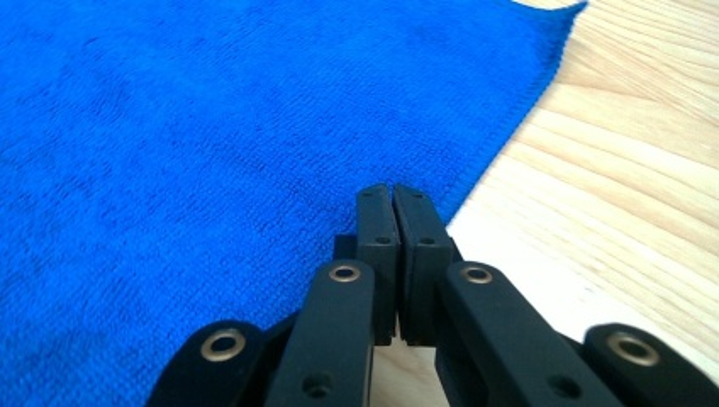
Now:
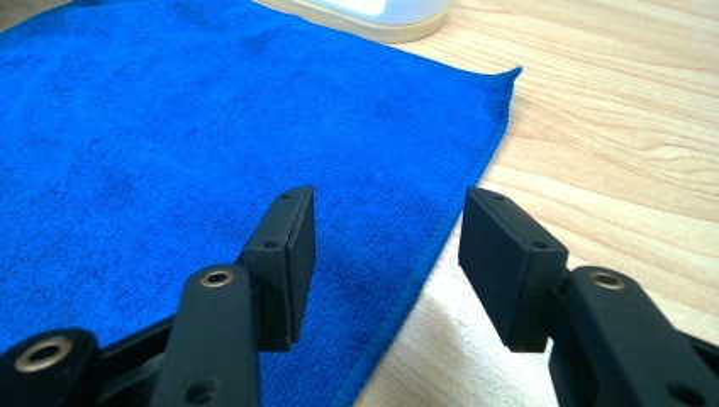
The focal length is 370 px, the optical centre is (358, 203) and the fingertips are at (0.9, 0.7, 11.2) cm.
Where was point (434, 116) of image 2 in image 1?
[474, 52]
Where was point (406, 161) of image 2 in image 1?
[435, 100]
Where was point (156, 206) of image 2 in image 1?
[153, 119]
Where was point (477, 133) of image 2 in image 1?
[520, 76]
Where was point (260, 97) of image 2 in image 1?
[278, 10]
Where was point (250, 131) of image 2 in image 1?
[263, 47]
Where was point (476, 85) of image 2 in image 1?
[528, 21]
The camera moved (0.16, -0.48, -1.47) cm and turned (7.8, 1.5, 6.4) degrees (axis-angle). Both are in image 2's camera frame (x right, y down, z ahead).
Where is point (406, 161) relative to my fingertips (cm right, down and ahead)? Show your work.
In image 1: (435, 100)
Lens distortion: small, but the parallax is too slight for a reliable depth
Depth ≈ 15.9 cm
Right of the camera = (x - centre x) · depth / focal length = (406 - 358) · 15.9 / 370 = 2.1 cm
Down from the camera = (y - centre y) · depth / focal length = (161 - 203) · 15.9 / 370 = -1.8 cm
From the fingertips = (right, down, depth) - fingertips = (2.1, -1.8, 15.9) - (0.9, 0.7, 11.2) = (1.2, -2.5, 4.7) cm
Between the fingers? no
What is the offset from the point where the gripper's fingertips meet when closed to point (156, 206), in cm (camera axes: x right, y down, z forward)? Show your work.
In image 1: (153, 119)
Lens distortion: small
Without the rotation = (153, 119) rotated by (-7.8, -1.5, -6.4) degrees = (139, 193)
Shift in x = 139 - 156 = -17 px
Pixels from centre = 139 - 358 = -219 px
Depth = (focal length · move right - pixels from centre · move ahead) / shift = (370 · 0.16 - (-219) · (-1.47)) / (-17) = (59.2 - 321.93) / (-17) = -262.73 / (-17) = 15.5 cm
Right of the camera = (x - centre x) · depth / focal length = (156 - 358) · 15.5 / 370 = -8.5 cm
Down from the camera = (y - centre y) · depth / focal length = (206 - 203) · 15.5 / 370 = 0.1 cm
From the fingertips = (right, down, depth) - fingertips = (-8.5, 0.1, 15.5) - (0.9, 0.7, 11.2) = (-9.4, -0.6, 4.3) cm
Between the fingers? no
